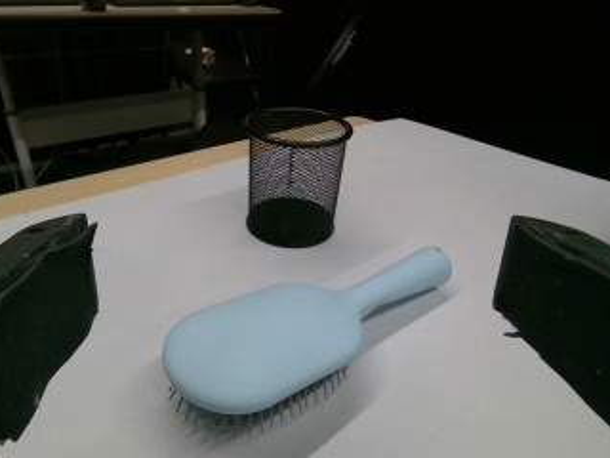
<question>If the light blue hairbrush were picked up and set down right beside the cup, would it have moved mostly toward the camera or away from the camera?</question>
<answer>Away from the camera.</answer>
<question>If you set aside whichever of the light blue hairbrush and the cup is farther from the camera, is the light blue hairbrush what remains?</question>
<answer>Yes.</answer>
